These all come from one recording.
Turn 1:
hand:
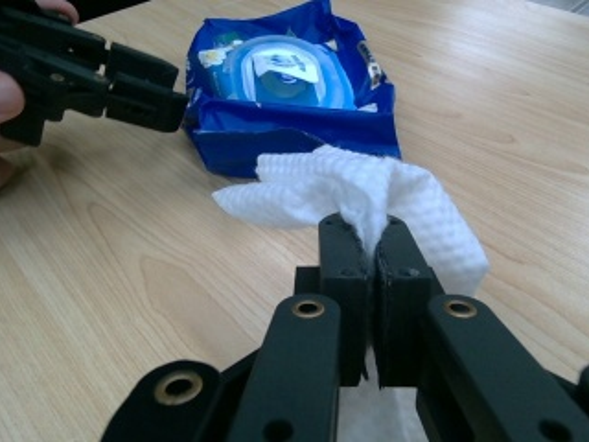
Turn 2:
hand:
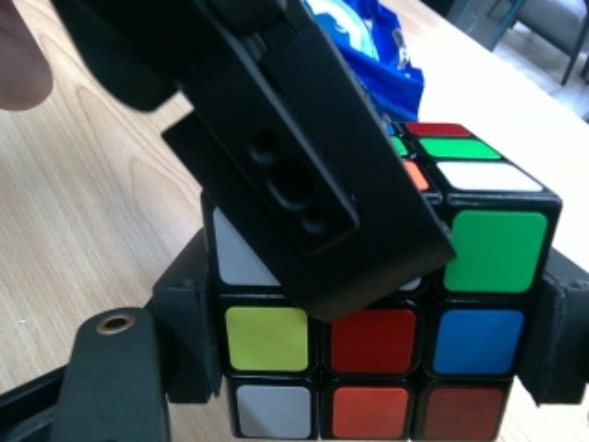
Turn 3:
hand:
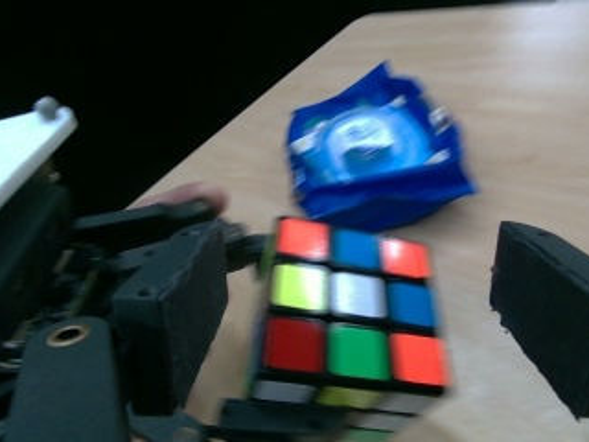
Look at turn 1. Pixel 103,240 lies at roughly two hundred twenty-six millimetres from the camera.
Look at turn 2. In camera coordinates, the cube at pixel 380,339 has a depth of seventy millimetres.
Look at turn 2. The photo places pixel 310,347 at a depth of seventy-two millimetres.
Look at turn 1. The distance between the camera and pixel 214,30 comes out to three hundred twenty-five millimetres.
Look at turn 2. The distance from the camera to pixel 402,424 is seventy-nine millimetres.
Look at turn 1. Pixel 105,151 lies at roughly two hundred eighty millimetres from the camera.
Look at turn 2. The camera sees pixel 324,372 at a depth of seventy-five millimetres.
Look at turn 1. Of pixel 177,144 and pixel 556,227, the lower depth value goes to pixel 556,227.
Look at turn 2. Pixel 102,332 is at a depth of sixty-four millimetres.
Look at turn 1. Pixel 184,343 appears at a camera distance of one hundred eighty-one millimetres.
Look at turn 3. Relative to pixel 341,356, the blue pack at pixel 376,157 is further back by one hundred ninety-six millimetres.
